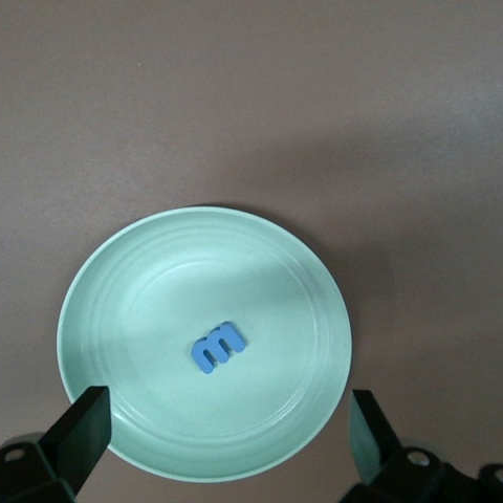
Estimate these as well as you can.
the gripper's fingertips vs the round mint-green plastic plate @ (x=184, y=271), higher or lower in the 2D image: lower
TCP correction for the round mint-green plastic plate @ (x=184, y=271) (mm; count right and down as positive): -40, -40
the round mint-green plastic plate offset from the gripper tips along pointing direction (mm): 125
